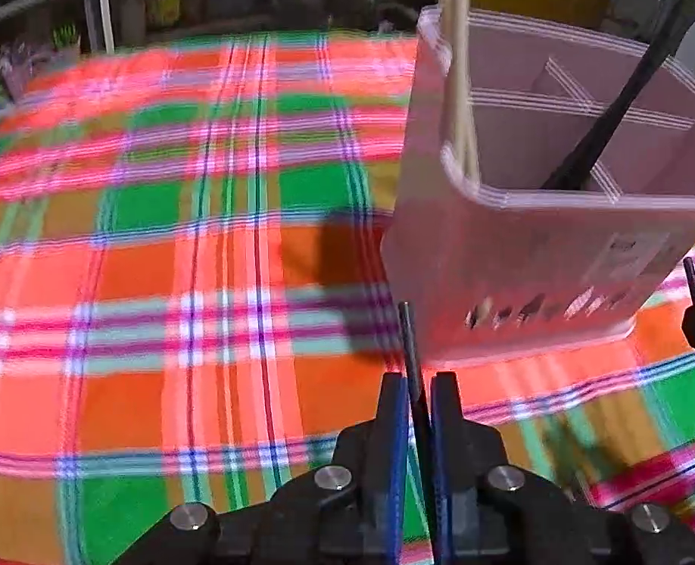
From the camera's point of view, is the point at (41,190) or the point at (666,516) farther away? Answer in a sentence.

As for the point at (666,516) and the point at (41,190), the farther away is the point at (41,190).

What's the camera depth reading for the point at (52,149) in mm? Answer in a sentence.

From the viewpoint of this photo, the point at (52,149) is 315 millimeters away.

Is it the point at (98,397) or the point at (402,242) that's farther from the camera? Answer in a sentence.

Comparing the point at (402,242) and the point at (98,397), the more distant object is the point at (402,242).

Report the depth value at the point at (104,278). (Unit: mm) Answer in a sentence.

The distance from the camera to the point at (104,278) comes out to 243 millimeters.

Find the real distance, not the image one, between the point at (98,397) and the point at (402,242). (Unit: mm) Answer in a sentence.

The real-world distance between the point at (98,397) and the point at (402,242) is approximately 175 millimeters.

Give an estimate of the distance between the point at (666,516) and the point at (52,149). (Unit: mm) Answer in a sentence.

Between the point at (666,516) and the point at (52,149), the distance is 419 millimeters.

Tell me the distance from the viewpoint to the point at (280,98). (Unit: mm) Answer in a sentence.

Measured from the camera, the point at (280,98) is 366 millimeters away.

